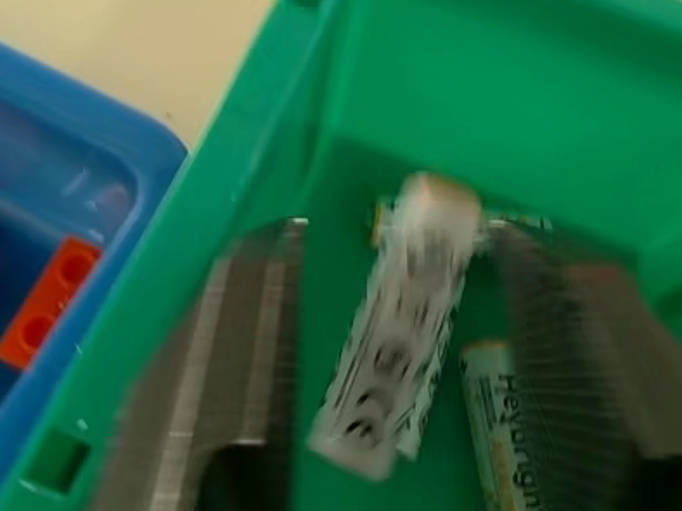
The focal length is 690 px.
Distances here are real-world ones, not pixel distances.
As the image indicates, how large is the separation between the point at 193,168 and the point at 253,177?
1.0 cm

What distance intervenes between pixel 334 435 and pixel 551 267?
105 mm

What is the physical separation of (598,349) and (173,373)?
0.040 m

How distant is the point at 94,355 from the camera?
95 millimetres

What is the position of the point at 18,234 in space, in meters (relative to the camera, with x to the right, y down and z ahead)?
(-0.087, -0.005, 0.179)

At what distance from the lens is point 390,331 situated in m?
0.172

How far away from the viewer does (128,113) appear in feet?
0.433

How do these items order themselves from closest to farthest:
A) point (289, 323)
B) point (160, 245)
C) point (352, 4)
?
point (289, 323) < point (160, 245) < point (352, 4)

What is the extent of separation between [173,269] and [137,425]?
4.3cm

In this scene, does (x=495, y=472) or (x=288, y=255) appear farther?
(x=495, y=472)

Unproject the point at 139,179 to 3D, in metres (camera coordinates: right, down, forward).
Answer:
(-0.039, -0.015, 0.129)

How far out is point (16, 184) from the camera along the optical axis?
0.172 metres

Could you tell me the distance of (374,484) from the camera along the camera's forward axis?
177 millimetres

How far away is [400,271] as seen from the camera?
0.174 meters

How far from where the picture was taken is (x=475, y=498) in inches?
7.14

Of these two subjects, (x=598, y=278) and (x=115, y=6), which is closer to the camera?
(x=598, y=278)

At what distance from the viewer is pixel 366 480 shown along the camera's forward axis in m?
0.177

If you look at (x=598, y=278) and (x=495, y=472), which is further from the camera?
(x=495, y=472)

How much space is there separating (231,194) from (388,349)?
76mm

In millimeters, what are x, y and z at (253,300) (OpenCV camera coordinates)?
(-9, 5, 70)

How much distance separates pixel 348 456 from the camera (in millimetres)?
170

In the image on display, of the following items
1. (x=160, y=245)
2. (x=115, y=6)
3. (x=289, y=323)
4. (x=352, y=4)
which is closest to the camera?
(x=289, y=323)
